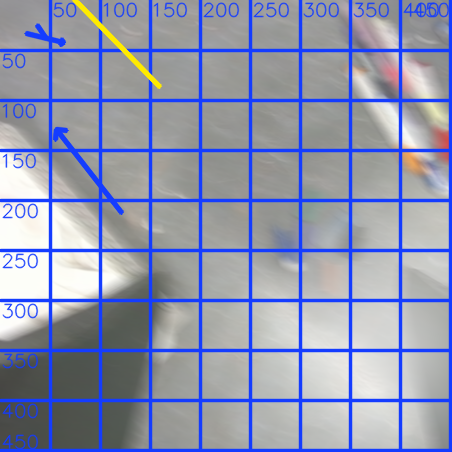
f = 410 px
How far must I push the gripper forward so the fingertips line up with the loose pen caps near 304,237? About 6.4 in along the axis.
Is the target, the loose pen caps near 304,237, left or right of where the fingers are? Right, judging by the image.
